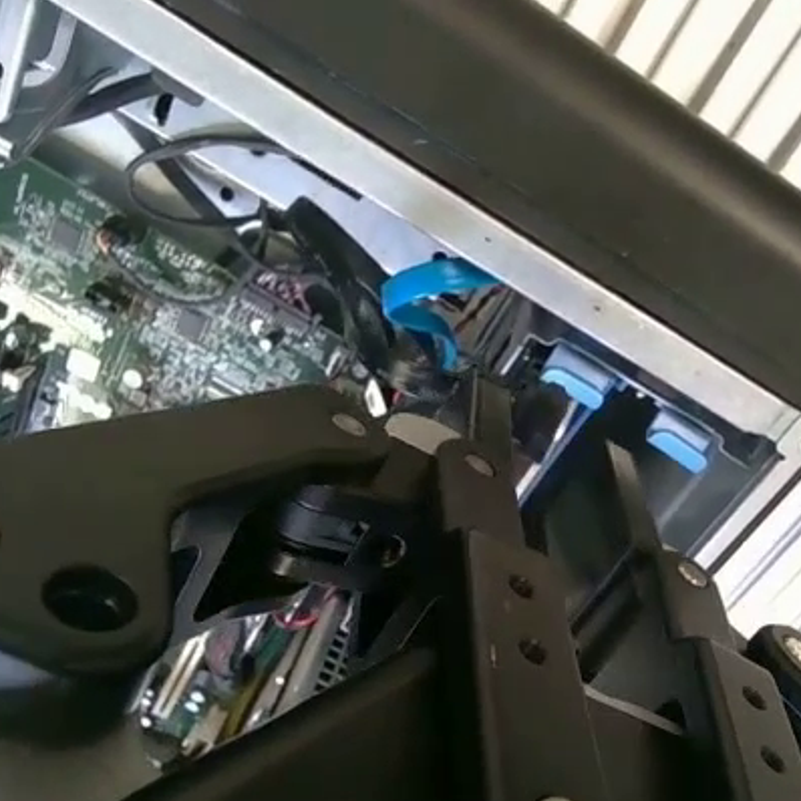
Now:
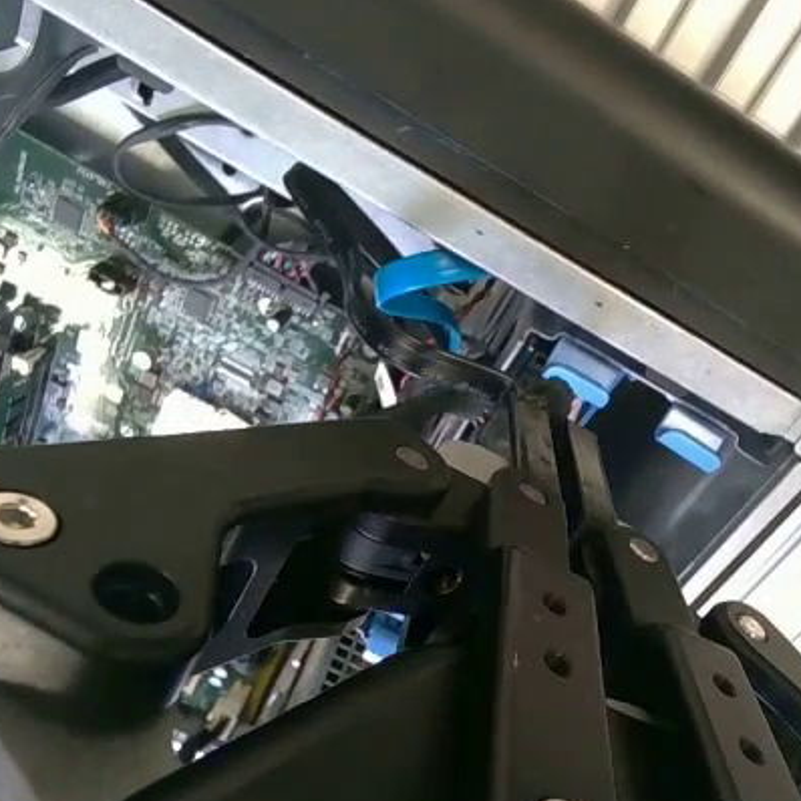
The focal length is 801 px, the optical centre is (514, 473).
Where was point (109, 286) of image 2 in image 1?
[104, 305]
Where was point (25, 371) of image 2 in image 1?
[14, 387]
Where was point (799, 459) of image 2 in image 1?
[781, 458]
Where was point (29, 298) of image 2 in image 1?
[21, 317]
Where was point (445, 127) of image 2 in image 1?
[459, 142]
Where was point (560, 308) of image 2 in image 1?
[560, 311]
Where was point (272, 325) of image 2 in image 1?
[264, 345]
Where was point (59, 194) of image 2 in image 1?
[58, 215]
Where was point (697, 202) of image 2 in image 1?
[689, 214]
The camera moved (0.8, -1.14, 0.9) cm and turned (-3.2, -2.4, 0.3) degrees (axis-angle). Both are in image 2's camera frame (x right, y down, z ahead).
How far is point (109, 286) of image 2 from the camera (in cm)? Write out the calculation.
Same point in image 1: (104, 305)
Lens distortion: small
Corrected for the turn = (104, 305) rotated by (3.2, 2.4, -0.3) degrees = (139, 264)
Parallax in x = 139 - 109 = 30 px
Pixels from centre = 139 - 514 = -375 px
Depth = (focal length * move right - pixels from centre * move ahead) / parallax = (801 * 0.8 - (-375) * 0.9) / 30 = (640.8 - (-337.5)) / 30 = 978.3 / 30 = 32.6 cm
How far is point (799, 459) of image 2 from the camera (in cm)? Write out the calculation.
Same point in image 1: (781, 458)
Lens distortion: small
Corrected for the turn = (781, 458) rotated by (3.2, 2.4, -0.3) degrees = (819, 411)
Parallax in y = 411 - 459 = -48 px
Pixels from centre = 411 - 473 = -62 px
Depth = (focal length * move down - pixels from centre * move ahead) / parallax = (801 * (-1.14) - (-62) * 0.9) / (-48) = (-913.14 - (-55.8)) / (-48) = -857.34 / (-48) = 17.9 cm
